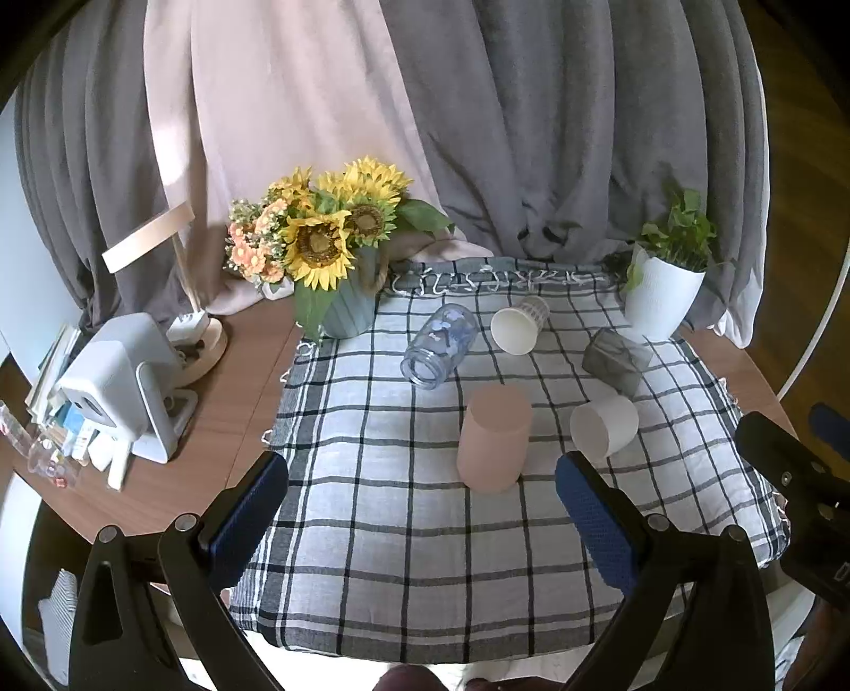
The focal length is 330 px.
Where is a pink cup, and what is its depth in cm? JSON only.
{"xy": [494, 437], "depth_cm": 26.5}
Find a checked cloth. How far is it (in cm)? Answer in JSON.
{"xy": [404, 553], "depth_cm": 28.2}
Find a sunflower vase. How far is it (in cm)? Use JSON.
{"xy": [340, 266], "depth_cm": 35.6}
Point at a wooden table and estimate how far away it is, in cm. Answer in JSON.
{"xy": [233, 382], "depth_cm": 48.1}
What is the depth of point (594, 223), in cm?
49.8
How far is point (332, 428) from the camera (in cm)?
39.9
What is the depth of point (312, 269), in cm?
37.0
